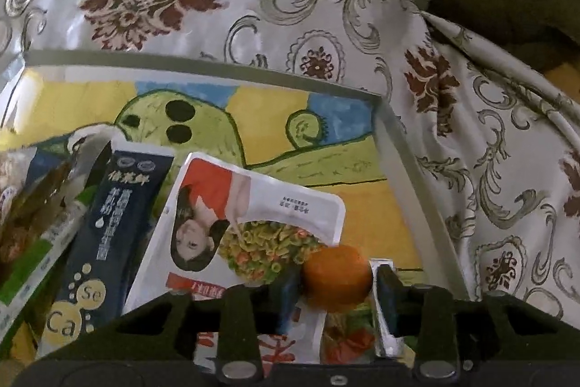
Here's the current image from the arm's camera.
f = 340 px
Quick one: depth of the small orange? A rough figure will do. roughly 133 mm
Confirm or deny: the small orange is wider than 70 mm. no
